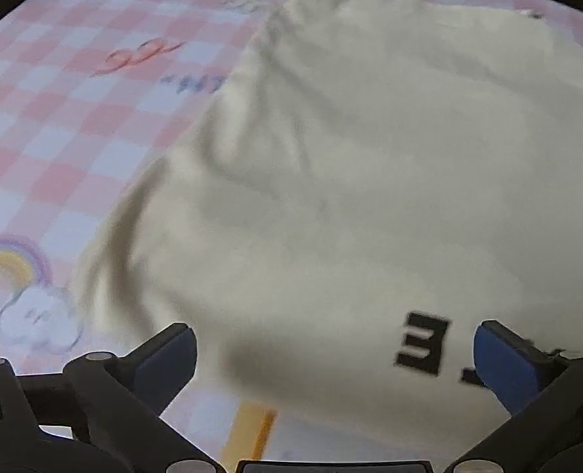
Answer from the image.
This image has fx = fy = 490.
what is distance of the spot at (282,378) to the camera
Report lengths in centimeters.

The camera is 18.1 centimeters from the spot at (282,378).

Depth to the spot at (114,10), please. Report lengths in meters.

0.344 meters or so.

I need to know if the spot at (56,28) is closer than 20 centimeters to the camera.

no

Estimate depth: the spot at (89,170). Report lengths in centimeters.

I'd estimate 24.4 centimeters.

